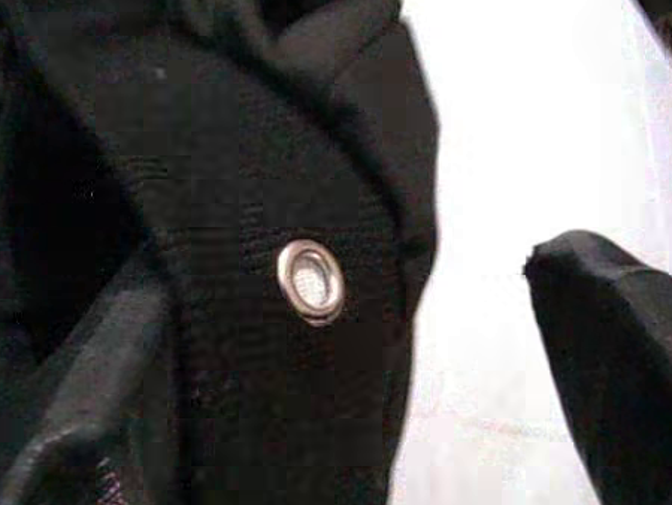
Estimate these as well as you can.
Seen from the camera, of the spot at pixel (509, 41) and the spot at pixel (305, 145) the further one is the spot at pixel (509, 41).
Seen from the camera, of the spot at pixel (403, 257) and the spot at pixel (90, 350) the further one is the spot at pixel (403, 257).
Seen from the camera, of the spot at pixel (23, 323) and the spot at pixel (635, 212) the further one is the spot at pixel (635, 212).
The spot at pixel (242, 215) sits 87 millimeters from the camera.
The spot at pixel (403, 257) and the spot at pixel (305, 145) are 28 millimeters apart.
Going straight from the spot at pixel (90, 350) to the spot at pixel (509, 41) covers 403 millimeters.
